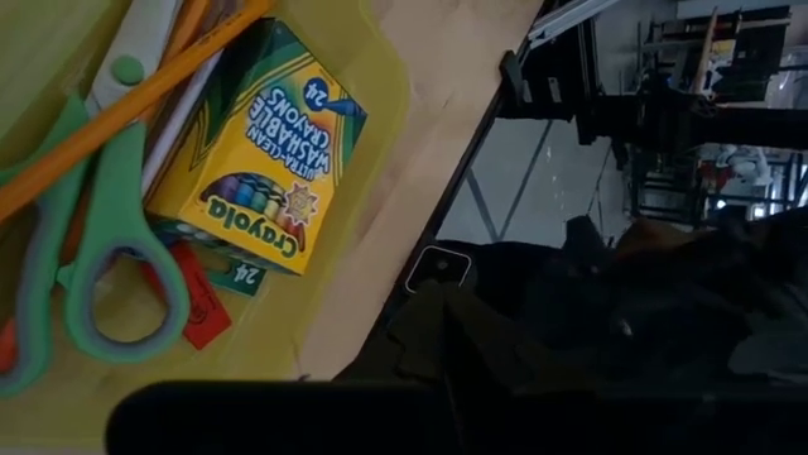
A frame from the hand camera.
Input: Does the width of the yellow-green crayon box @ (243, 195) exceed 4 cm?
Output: Yes.
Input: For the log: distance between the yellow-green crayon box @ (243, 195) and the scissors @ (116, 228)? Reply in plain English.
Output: I'd say 4.7 cm.
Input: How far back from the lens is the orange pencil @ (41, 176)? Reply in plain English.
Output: The camera is 12.4 cm from the orange pencil @ (41, 176).
